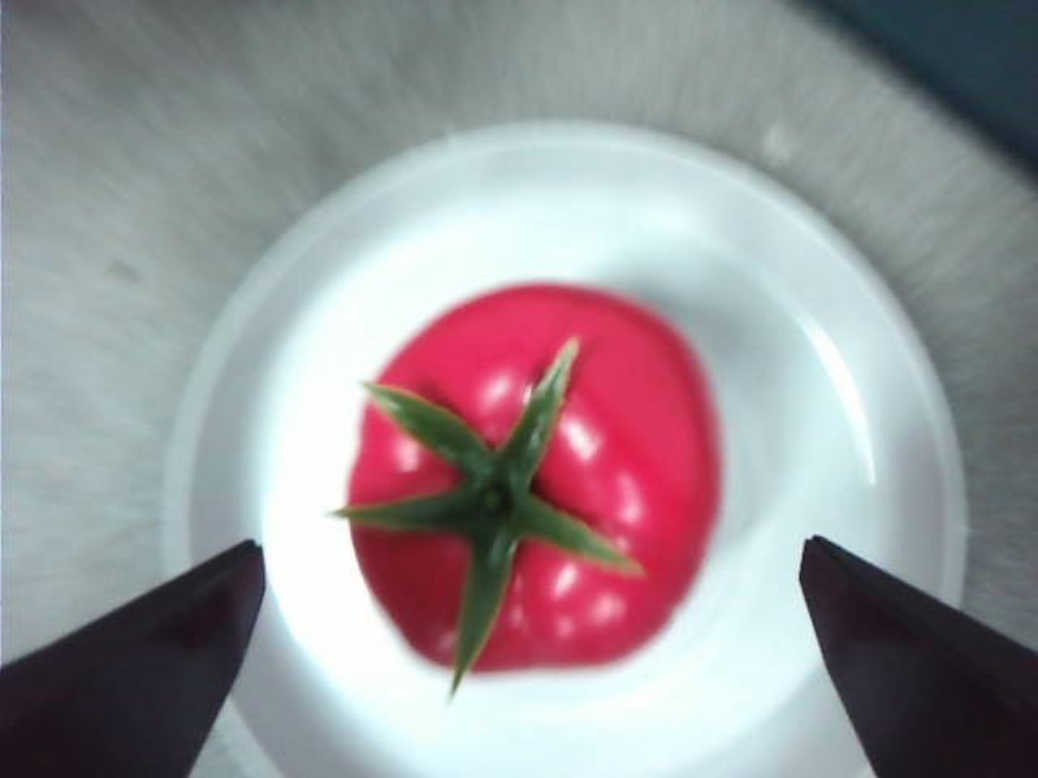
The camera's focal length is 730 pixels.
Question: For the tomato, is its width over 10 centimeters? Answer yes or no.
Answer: no

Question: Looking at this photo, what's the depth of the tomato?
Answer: The distance between the lens and the tomato is 12.8 centimeters.

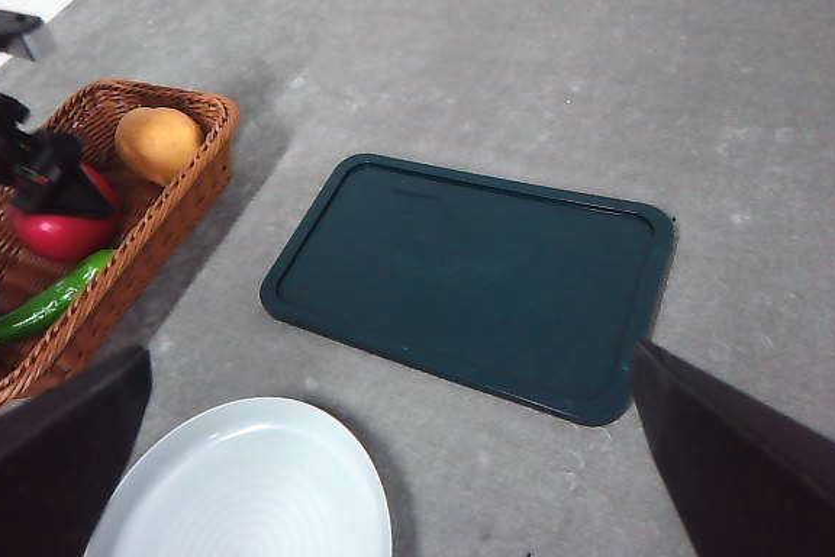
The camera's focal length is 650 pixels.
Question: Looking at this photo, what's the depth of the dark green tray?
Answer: The distance between the lens and the dark green tray is 44.5 centimeters.

